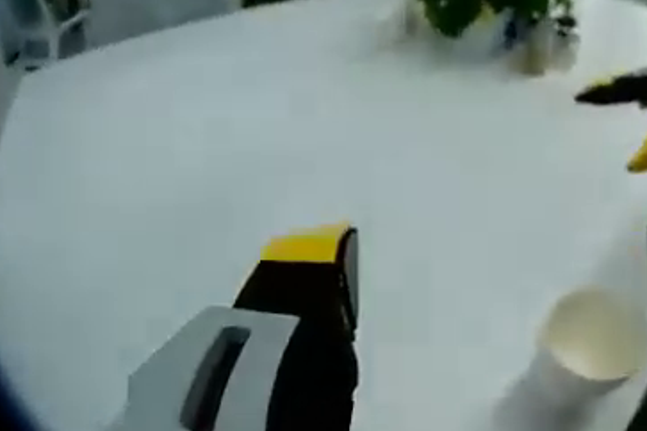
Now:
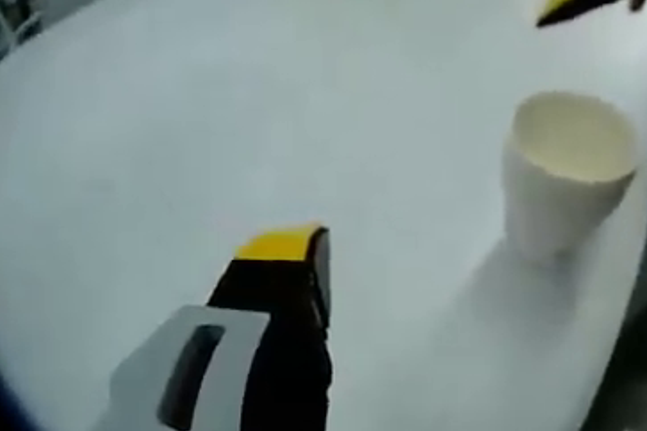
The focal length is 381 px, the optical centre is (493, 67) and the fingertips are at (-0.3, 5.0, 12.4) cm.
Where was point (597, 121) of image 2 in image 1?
[616, 324]
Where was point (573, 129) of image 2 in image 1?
[595, 330]
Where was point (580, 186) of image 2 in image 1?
[588, 380]
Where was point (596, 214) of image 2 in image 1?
[601, 390]
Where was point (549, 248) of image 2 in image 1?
[561, 401]
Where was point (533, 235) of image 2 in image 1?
[551, 384]
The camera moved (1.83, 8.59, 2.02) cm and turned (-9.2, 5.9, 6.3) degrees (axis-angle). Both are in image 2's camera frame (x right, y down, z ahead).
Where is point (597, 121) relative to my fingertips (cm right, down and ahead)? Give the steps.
In image 1: (616, 324)
Lens distortion: too large to triangulate
Estimated depth ≈ 20.2 cm
Right of the camera ≈ 5.7 cm
Down from the camera ≈ 3.0 cm
Offset = (right, down, depth) - fingertips = (5.7, 3.0, 20.2) - (-0.3, 5.0, 12.4) = (6.0, -2.0, 7.8) cm
Between the fingers? no
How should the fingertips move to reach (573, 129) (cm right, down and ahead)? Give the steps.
In image 1: (595, 330)
Lens distortion: too large to triangulate
Estimated depth ≈ 19.8 cm
Right of the camera = (x - centre x) * depth / focal length = (573 - 493) * 19.8 / 381 = 4.2 cm
Down from the camera = (y - centre y) * depth / focal length = (129 - 67) * 19.8 / 381 = 3.2 cm
Offset = (right, down, depth) - fingertips = (4.2, 3.2, 19.8) - (-0.3, 5.0, 12.4) = (4.5, -1.8, 7.4) cm
Between the fingers? no
